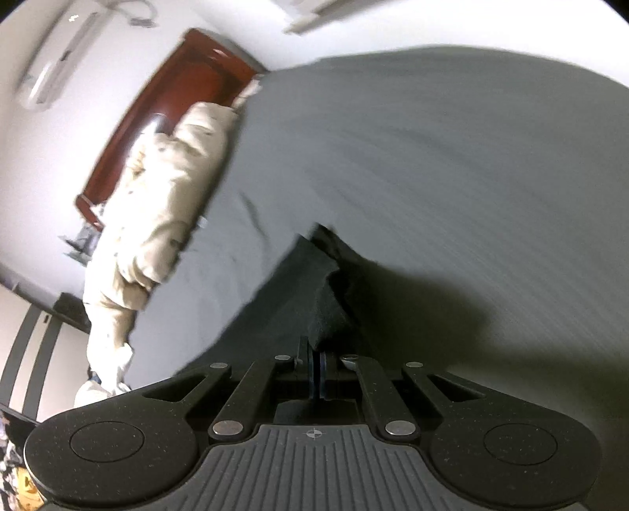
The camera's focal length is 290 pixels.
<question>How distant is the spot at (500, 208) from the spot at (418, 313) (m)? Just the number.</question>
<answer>0.103</answer>
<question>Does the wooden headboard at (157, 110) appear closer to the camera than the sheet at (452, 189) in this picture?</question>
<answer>No</answer>
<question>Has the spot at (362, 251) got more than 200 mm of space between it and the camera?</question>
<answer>Yes</answer>
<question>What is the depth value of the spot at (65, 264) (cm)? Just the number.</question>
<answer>182.2</answer>
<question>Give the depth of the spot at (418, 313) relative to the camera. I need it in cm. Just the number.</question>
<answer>20.4</answer>
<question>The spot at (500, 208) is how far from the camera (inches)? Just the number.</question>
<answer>7.3</answer>
